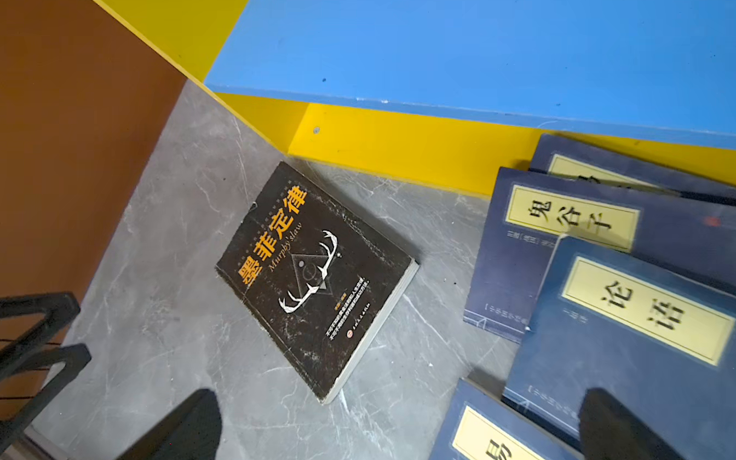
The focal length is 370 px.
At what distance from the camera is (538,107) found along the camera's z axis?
0.201 metres

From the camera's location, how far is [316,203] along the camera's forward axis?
41.7 centimetres

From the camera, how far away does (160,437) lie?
8.3 cm

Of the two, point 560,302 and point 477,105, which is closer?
point 477,105

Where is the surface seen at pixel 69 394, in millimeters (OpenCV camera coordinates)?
(-383, 196, 531)

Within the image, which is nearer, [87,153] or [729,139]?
[729,139]

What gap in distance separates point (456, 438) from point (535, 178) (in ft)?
0.659

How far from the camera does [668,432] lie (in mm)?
227

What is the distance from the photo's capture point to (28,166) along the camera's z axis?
0.555m

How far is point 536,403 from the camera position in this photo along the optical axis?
270mm

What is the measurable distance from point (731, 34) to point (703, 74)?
0.025 meters

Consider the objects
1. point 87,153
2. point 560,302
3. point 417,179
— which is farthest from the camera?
point 87,153

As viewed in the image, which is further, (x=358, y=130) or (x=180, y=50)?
(x=358, y=130)

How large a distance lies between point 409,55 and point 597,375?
24.7 centimetres

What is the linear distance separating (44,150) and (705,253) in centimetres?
77.6

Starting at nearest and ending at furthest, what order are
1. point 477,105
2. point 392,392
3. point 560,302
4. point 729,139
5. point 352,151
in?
1. point 729,139
2. point 477,105
3. point 560,302
4. point 392,392
5. point 352,151

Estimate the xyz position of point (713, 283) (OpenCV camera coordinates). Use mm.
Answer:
(224, 32, 225)

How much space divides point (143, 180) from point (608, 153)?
651mm

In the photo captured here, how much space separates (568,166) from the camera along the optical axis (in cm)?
29.0

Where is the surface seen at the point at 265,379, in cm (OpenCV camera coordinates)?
(-10.2, 14.0, 40.0)

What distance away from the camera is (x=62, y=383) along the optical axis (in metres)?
0.301

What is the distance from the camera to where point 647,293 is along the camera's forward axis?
0.235m

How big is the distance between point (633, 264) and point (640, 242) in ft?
0.077
